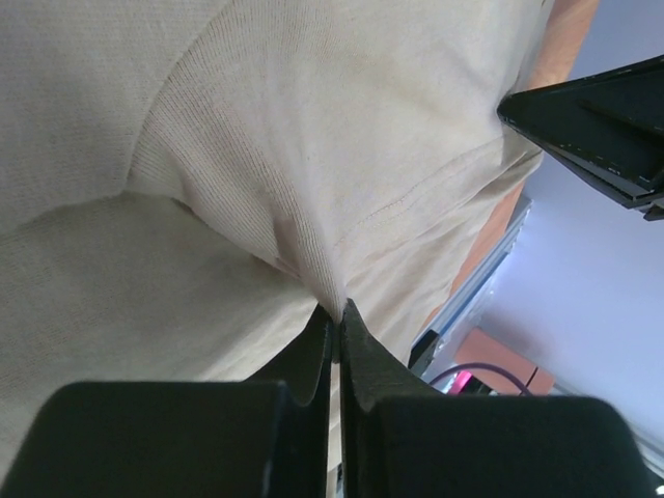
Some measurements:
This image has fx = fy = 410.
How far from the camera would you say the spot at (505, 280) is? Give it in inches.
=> 23.0
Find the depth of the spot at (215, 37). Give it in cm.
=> 7.4
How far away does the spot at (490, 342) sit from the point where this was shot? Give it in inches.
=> 23.8
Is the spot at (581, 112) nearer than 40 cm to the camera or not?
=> yes
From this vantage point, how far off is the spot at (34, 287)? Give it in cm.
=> 7.5
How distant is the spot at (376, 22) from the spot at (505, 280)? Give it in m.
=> 0.542
